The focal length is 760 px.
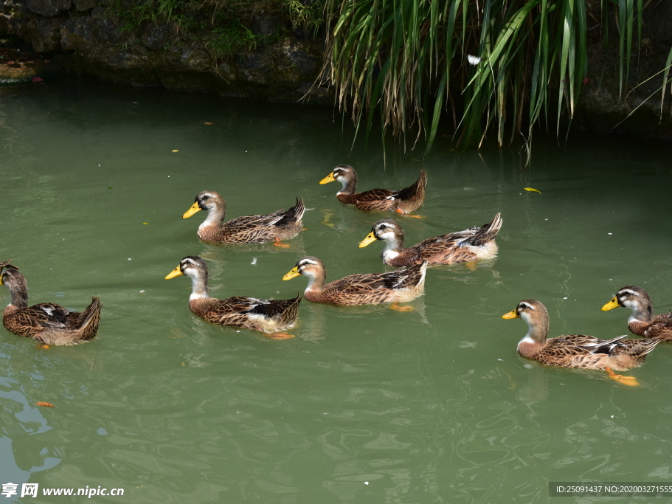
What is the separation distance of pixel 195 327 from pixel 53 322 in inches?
42.6

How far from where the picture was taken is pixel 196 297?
6.48m

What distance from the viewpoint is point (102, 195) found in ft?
29.1

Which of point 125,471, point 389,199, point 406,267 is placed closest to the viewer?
point 125,471

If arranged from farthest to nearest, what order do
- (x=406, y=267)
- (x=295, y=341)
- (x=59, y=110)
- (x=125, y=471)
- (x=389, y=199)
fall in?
(x=59, y=110) > (x=389, y=199) > (x=406, y=267) > (x=295, y=341) > (x=125, y=471)

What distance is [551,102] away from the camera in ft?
35.9

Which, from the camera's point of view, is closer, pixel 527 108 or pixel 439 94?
pixel 439 94

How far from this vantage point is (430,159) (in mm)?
10172

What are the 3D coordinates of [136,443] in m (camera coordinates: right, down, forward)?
(-1.25, 1.19, 4.78)

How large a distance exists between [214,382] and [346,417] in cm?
101

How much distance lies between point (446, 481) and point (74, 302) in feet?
12.0

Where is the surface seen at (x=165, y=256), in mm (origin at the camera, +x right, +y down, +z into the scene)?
(-1665, 43, 7472)

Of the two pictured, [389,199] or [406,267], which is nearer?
[406,267]

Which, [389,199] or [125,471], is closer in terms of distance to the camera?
[125,471]

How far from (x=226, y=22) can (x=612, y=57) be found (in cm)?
630

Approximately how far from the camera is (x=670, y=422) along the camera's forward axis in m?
4.89

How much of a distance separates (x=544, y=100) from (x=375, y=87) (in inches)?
77.6

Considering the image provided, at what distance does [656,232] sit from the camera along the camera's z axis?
7.74 meters

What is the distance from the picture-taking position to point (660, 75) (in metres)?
9.89

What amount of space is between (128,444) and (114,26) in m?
10.8

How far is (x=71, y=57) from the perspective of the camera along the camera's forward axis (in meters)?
14.6

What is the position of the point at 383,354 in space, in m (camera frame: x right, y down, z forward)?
(0.36, 0.77, 5.75)

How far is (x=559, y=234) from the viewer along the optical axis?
7779mm
